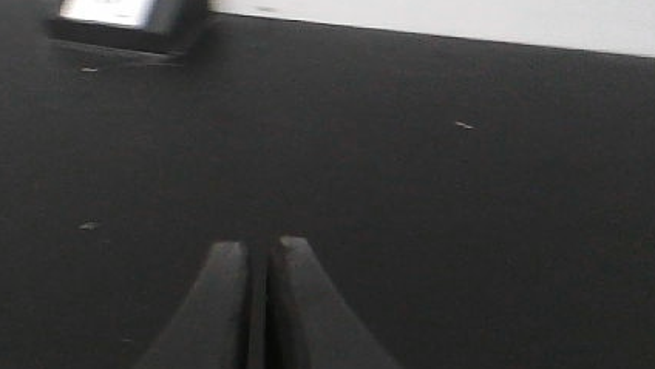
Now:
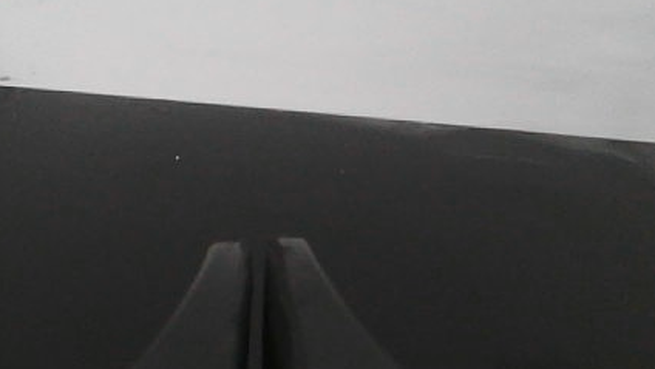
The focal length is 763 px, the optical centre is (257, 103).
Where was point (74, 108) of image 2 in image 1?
[341, 49]
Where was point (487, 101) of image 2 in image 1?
out of view
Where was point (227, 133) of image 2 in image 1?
[532, 89]
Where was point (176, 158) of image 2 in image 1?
[463, 125]
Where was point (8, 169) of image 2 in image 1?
[263, 132]
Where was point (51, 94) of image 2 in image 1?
[316, 29]
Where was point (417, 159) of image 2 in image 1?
out of view
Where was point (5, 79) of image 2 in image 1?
[266, 10]
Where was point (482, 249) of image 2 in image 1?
out of view
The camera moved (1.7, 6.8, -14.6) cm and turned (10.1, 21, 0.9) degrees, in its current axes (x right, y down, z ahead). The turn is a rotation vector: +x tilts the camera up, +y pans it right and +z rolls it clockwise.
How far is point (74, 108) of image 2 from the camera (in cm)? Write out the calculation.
Same point in image 1: (341, 49)
Lens distortion: small
Corrected for the turn = (341, 49) rotated by (-10.1, -21, -0.9) degrees = (56, 187)
Disparity in y = 187 − 108 = 79 px
Pixels from centre = 187 − 103 = 84 px
Depth = (focal length × move down − pixels from centre × move ahead) / disparity = (763 × 6.8 − 84 × (-14.6)) / 79 = (5188.4 − (-1226.4)) / 79 = 6414.8 / 79 = 81.2 cm
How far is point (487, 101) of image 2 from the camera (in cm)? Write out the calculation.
Same point in image 1: out of view, so can't triangulate
Depth by eye ≈ 82.8 cm
